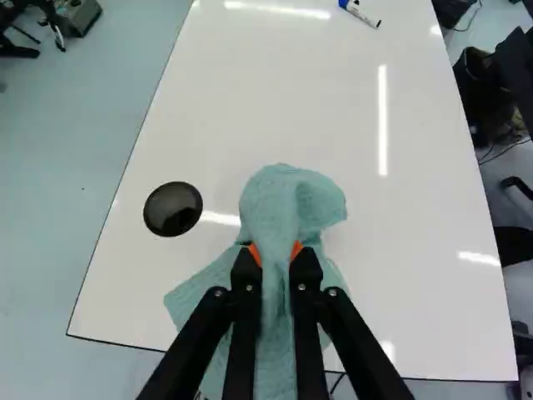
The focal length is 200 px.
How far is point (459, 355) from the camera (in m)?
0.252
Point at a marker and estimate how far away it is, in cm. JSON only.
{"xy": [360, 13], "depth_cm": 44.8}
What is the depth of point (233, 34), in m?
0.431
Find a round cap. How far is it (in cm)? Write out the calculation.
Position in the image: (172, 208)
Endpoints: (143, 209), (202, 209)
Span in the image = 202 − 143 = 59 px
Actual span ≈ 9.1 cm
Depth = focal length × actual span / span in the image = 200 × 9.1 / 59 = 30.8 cm
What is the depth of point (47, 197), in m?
1.103
